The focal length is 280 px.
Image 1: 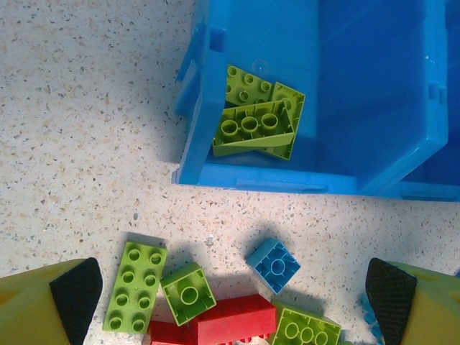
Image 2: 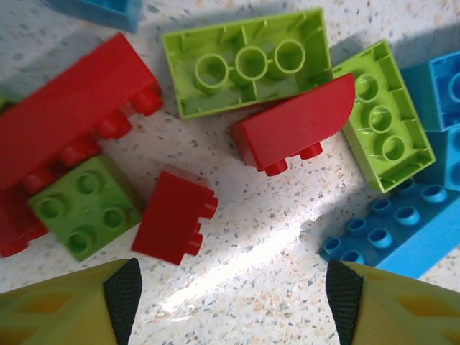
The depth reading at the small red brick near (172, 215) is ten centimetres.
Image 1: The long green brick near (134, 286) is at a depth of twenty centimetres.
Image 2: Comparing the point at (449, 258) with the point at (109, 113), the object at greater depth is the point at (449, 258).
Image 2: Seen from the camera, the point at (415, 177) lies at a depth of fifteen centimetres.
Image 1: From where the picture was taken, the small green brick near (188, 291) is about twenty-one centimetres away.
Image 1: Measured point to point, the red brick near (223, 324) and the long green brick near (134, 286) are seven centimetres apart.
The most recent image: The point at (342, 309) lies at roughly eight centimetres from the camera.
